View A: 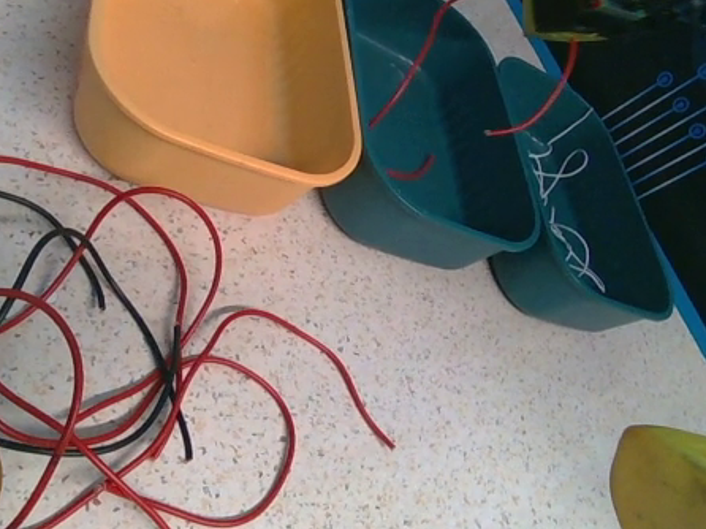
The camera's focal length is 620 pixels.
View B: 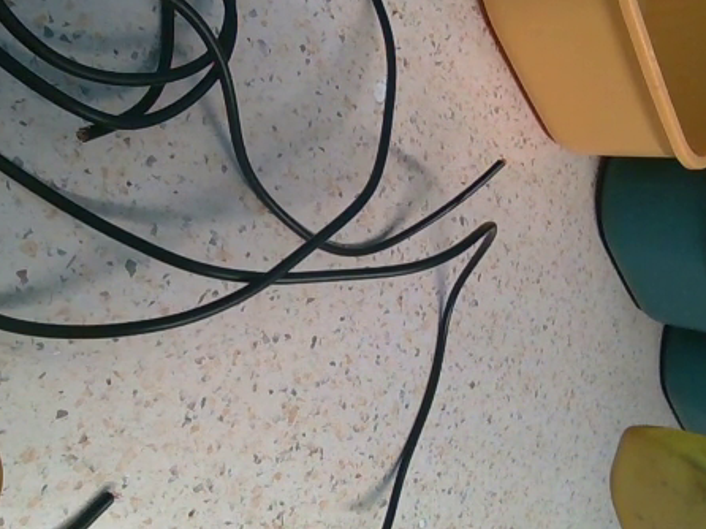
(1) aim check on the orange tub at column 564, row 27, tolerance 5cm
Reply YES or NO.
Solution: NO
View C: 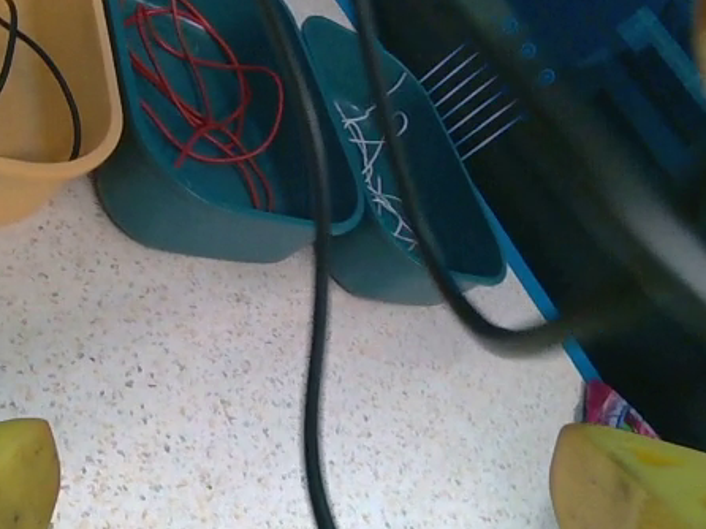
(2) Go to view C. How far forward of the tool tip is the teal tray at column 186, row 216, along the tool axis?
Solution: 20.8cm
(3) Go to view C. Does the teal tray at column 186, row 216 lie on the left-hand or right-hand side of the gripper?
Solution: Left
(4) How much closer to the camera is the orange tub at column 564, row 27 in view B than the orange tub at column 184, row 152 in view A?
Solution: 5.4cm
